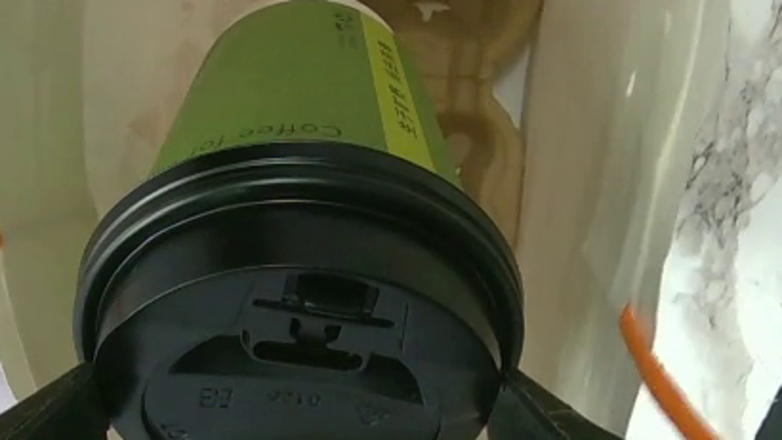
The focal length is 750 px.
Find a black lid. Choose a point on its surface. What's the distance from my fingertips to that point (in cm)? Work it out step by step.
Where the fingertips would meet: at (301, 383), depth ≈ 14.9 cm
Black lid: at (300, 309), depth ≈ 11.8 cm
Forward = object depth − fingertip depth = 11.8 − 14.9 = -3.1 cm
Right of the fingertips ≈ 0.1 cm
Down from the fingertips ≈ -1.6 cm
Total distance = √(forward² + right² + down²) = √((-3.1)² + 0.1² + (-1.6)²) = 3.5 cm
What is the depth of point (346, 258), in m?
0.114
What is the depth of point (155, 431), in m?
0.141
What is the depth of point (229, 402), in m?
0.133
